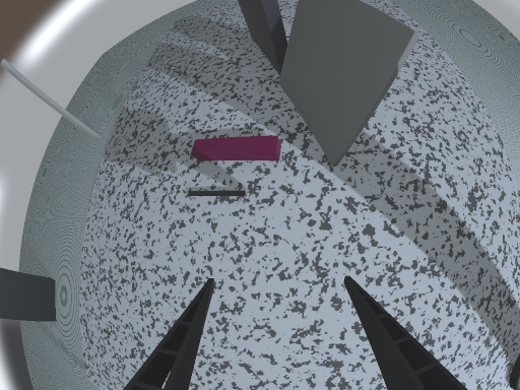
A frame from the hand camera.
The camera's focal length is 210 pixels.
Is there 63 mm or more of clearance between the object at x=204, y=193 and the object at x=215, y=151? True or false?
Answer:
false
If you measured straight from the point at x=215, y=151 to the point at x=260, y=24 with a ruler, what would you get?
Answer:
204 mm
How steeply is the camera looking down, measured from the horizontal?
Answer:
65°
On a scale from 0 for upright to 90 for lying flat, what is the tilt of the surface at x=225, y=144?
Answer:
90°
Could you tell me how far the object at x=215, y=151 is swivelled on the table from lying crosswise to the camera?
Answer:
9°
